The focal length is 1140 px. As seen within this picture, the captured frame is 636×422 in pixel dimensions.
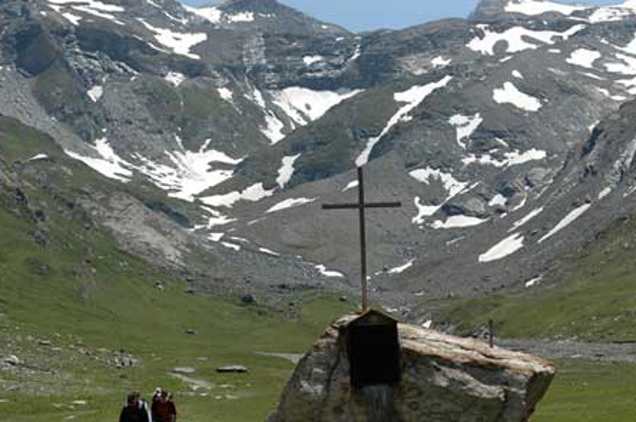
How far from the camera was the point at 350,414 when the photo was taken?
132ft

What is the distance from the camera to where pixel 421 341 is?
40779mm

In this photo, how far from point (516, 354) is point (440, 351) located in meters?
3.28

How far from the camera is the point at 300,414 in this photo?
40.7 metres

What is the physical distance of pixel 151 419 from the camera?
5080 centimetres

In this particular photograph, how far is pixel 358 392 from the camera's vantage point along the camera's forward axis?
131ft

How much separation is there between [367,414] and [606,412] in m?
31.4

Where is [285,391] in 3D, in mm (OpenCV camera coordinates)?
(-1164, 6530, 41239)

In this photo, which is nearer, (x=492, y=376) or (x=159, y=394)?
(x=492, y=376)

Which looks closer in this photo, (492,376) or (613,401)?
(492,376)

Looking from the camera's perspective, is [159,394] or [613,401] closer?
[159,394]

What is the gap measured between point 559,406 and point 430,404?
131 feet

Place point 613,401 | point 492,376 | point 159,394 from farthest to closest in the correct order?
point 613,401
point 159,394
point 492,376

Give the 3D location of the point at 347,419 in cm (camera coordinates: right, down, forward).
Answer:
(104, 738, 4023)

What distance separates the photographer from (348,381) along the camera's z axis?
132ft

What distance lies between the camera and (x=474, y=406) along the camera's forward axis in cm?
3962

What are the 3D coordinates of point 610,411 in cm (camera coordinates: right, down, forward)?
(1747, 1197, 6796)

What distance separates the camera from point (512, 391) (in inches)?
1571

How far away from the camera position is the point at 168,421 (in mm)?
51736

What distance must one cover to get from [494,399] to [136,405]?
15431mm

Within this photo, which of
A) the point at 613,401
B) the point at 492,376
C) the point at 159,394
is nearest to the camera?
the point at 492,376

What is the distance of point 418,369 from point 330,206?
8.99m

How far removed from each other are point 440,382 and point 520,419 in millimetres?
3104
